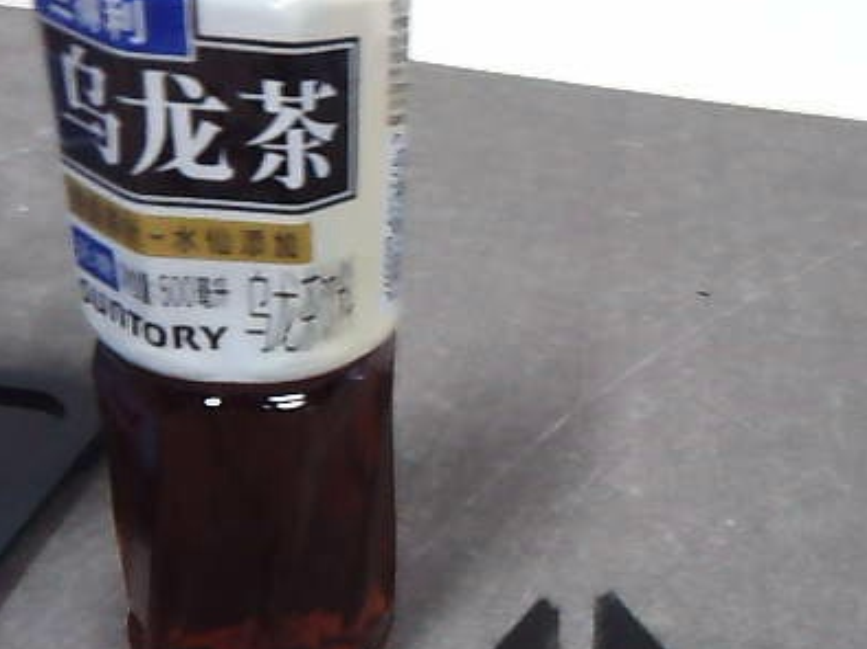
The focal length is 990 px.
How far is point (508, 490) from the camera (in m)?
0.320
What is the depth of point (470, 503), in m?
0.312
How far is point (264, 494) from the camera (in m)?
0.199
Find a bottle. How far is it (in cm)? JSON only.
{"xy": [220, 7], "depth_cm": 14.7}
